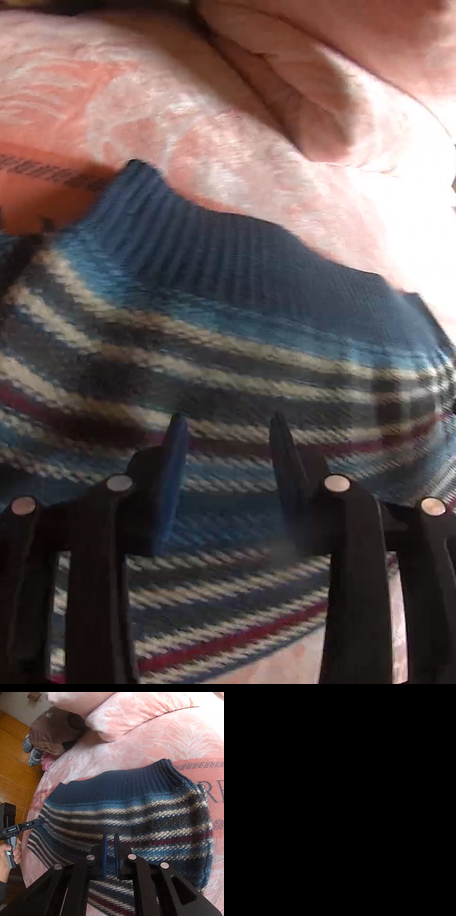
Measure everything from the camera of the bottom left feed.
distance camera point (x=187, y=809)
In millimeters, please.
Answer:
109 mm
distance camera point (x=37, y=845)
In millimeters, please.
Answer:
285 mm
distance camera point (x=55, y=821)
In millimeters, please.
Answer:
266 mm
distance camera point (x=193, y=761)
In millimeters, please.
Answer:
148 mm
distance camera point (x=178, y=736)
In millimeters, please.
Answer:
186 mm
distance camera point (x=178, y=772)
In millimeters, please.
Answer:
142 mm
